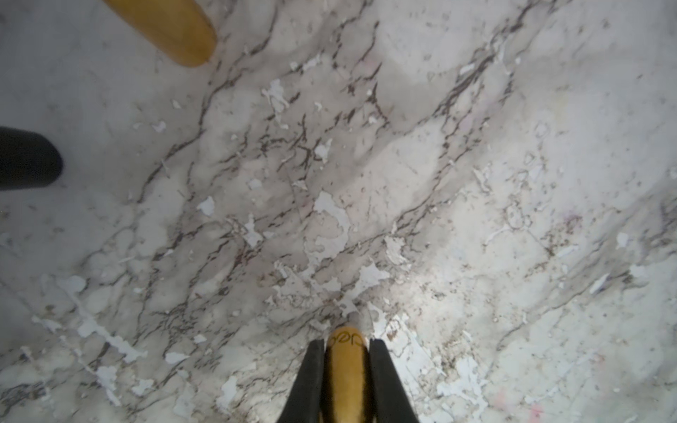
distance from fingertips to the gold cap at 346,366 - 0.7in
